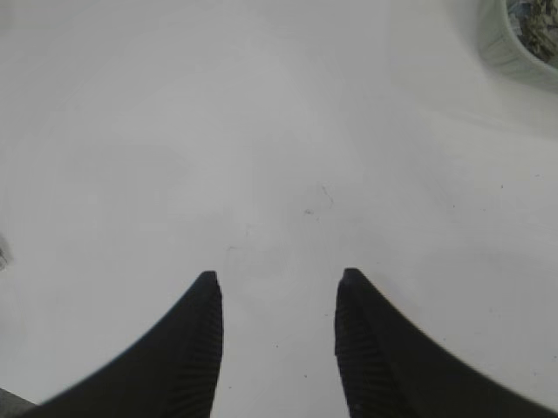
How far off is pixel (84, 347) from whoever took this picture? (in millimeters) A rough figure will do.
351 mm.

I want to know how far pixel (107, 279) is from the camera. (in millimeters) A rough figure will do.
338 mm.

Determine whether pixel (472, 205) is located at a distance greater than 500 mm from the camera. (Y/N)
N.

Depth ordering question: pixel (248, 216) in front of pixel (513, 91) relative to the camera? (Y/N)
N.

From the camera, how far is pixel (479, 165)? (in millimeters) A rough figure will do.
274 mm.

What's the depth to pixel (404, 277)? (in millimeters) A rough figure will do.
293 mm.

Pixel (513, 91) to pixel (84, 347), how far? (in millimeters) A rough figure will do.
367 mm.

